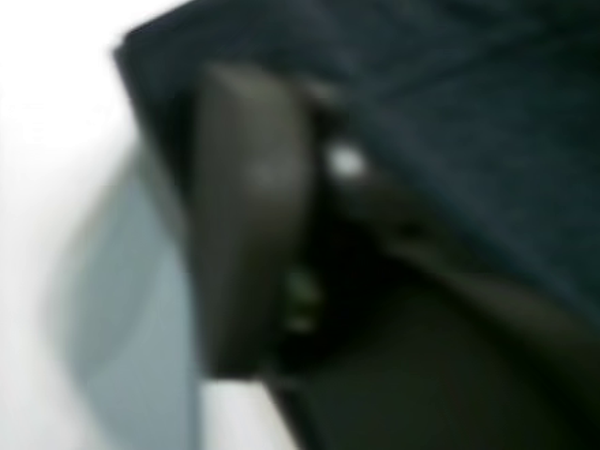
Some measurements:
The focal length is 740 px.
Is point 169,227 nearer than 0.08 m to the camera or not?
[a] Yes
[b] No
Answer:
b
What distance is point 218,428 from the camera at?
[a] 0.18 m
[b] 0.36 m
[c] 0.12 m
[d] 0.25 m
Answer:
c
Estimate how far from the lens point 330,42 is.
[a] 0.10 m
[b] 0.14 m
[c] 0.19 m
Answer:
b
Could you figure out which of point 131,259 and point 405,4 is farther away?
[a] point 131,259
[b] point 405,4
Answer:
b
